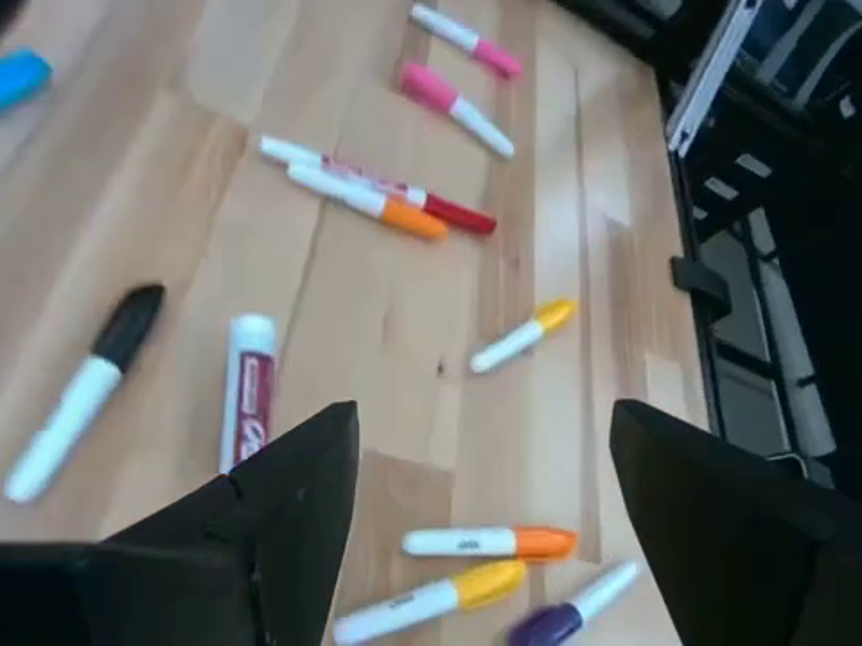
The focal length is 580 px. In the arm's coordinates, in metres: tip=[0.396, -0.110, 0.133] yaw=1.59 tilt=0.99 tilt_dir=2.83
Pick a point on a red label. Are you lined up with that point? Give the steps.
Red label: at (257, 366)
Spot straight below the gripper: (295, 561)
Error right in the picture ~ -0.030 m
Error up in the picture ~ 0.066 m
Picture right, in the arm's axes = (cos(yaw), sin(yaw)) = (cos(1.59), sin(1.59)) = (-0.019, 1.000)
Picture up, in the arm's axes = (-sin(yaw), cos(yaw)) = (-1.000, -0.019)
Move = error right * picture right + error up * picture up = -0.030 * (-0.019, 1.000) + 0.066 * (-1.000, -0.019) = (-0.065, -0.031) m
Goal = tip + move = (0.396, -0.110) + (-0.065, -0.031) = (0.331, -0.141) m
Distance to move = sqrt((-0.065)**2 + (-0.031)**2) = 0.072 m
Lined up (within 0.02 m)? 0.072 >= 0.02, so no
